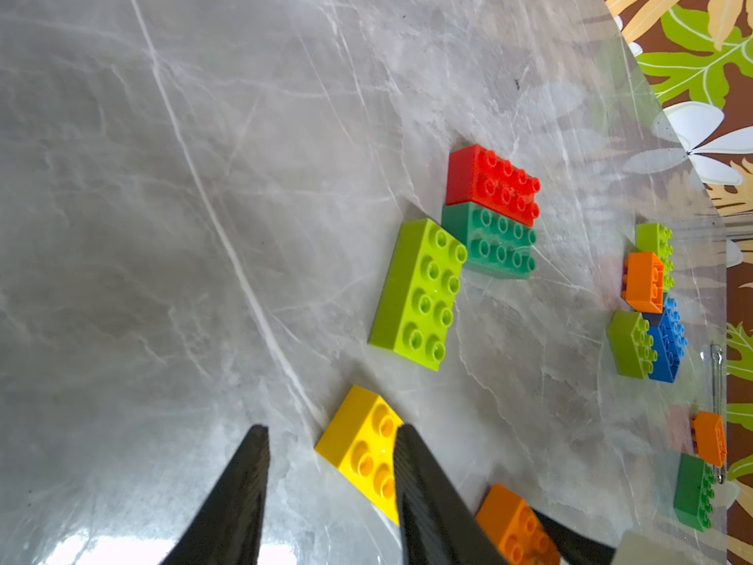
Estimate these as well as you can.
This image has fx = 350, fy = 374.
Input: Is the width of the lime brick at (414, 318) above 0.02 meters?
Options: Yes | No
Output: Yes
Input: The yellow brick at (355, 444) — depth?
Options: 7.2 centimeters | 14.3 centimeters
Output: 14.3 centimeters
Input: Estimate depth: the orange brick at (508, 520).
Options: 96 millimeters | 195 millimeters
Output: 195 millimeters
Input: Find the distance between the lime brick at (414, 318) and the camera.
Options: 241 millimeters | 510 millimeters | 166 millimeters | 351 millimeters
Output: 166 millimeters
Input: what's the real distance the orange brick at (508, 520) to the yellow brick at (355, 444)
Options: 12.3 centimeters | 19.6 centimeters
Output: 12.3 centimeters
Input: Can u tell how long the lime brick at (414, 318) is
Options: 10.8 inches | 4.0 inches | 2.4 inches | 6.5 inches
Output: 2.4 inches
